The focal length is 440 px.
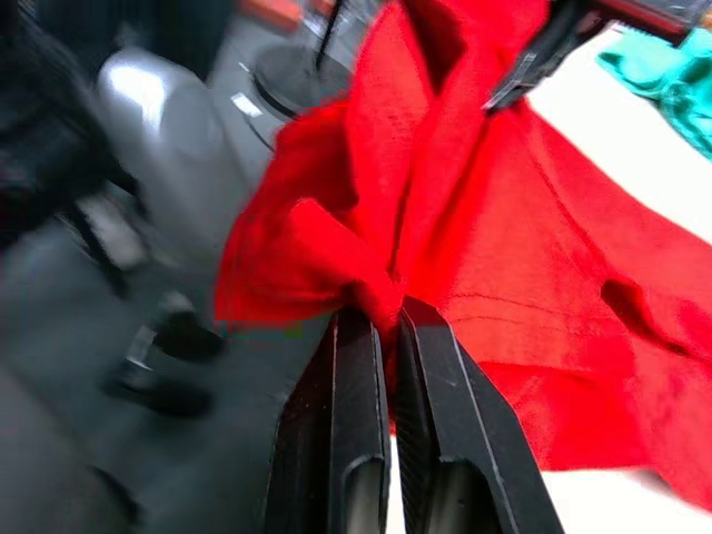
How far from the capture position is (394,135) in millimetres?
99

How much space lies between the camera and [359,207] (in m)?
0.088

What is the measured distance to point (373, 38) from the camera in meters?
0.104

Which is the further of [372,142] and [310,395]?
[372,142]

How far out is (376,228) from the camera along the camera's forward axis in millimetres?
89

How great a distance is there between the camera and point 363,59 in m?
0.101

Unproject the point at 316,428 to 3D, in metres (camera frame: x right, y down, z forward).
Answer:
(-0.006, 0.023, 0.061)

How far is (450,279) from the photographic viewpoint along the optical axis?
12.0 centimetres

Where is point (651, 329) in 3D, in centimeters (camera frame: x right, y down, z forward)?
(12.9, 2.9, 18.9)

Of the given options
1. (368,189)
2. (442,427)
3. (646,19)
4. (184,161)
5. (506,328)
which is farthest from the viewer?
(184,161)

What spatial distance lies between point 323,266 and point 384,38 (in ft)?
0.209

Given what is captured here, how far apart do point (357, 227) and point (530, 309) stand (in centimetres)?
7.1

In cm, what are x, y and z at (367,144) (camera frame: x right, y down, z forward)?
(0.2, -2.6, 9.3)

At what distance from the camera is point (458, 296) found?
0.119 metres

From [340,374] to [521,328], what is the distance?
7.8cm

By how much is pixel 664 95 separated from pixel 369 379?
1.733 ft

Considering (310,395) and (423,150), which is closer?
(310,395)

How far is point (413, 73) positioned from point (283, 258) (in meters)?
0.061

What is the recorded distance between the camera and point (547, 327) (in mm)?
134

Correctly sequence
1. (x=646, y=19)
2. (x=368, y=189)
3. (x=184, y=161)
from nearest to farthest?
1. (x=368, y=189)
2. (x=646, y=19)
3. (x=184, y=161)

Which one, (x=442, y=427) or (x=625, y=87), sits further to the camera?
(x=625, y=87)

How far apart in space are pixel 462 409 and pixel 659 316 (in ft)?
0.593

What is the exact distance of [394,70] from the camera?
10.4cm
